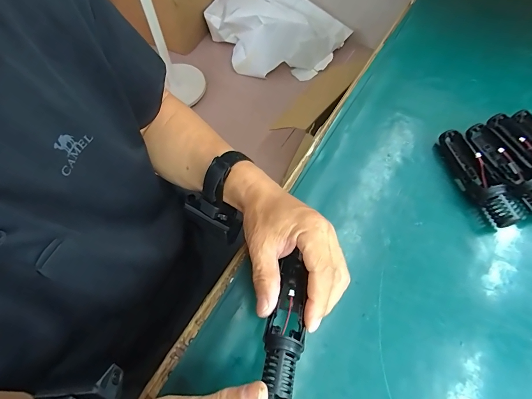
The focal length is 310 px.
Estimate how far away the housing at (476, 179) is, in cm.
35.2
